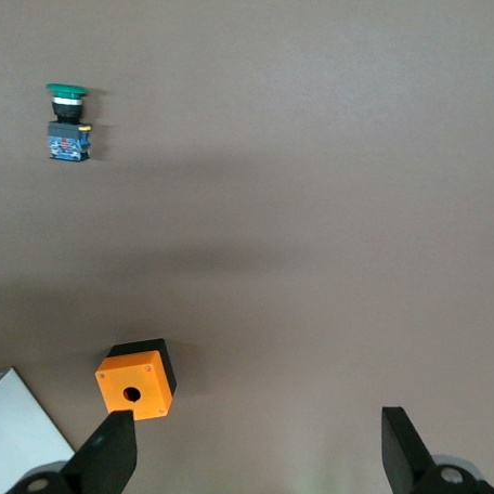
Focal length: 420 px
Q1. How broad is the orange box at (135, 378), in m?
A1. Somewhere near 0.091m.

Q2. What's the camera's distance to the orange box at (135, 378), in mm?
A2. 512mm from the camera.

